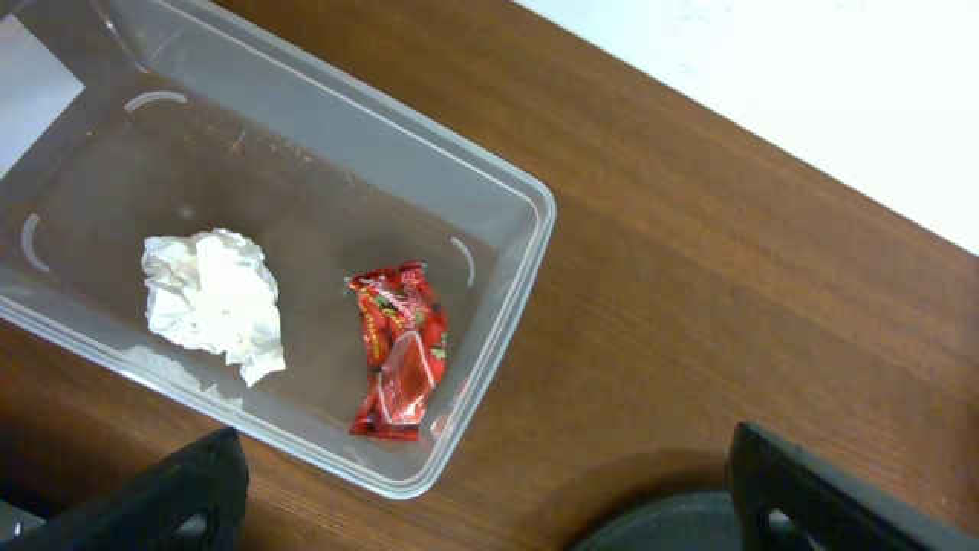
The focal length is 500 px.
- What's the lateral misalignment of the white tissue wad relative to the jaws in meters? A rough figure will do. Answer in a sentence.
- The off-center distance of the white tissue wad from the gripper centerline is 0.17 m left.
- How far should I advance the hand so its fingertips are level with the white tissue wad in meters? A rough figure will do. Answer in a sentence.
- The fingertips would draw even with the white tissue wad after a forward move of 0.19 m.
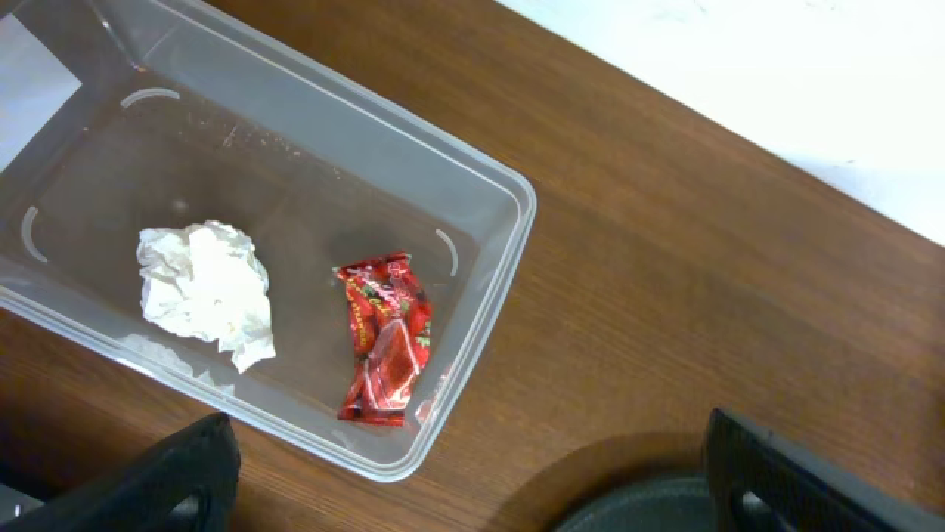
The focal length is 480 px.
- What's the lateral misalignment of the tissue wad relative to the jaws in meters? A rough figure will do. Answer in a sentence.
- The off-center distance of the tissue wad from the gripper centerline is 0.17 m left.
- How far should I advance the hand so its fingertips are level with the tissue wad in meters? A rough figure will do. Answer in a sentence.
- The fingertips would draw even with the tissue wad after a forward move of 0.18 m.
